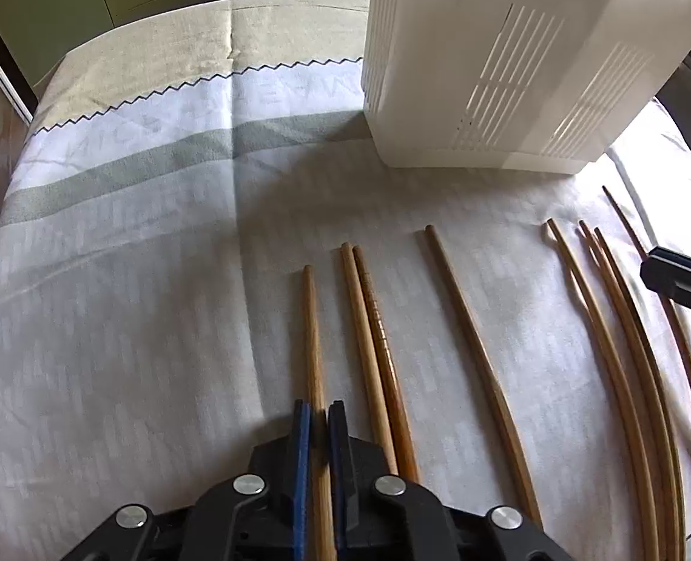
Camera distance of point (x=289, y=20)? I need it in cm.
Estimated at 23.1 cm.

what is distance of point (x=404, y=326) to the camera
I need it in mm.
About 143 mm.

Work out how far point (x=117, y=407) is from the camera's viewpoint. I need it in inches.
It's 4.7 in away.

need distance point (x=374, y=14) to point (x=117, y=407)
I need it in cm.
Roughly 19.1 cm in a straight line.

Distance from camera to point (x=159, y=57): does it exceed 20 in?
nope

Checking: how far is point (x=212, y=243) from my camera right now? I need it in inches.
Estimated at 5.9 in.

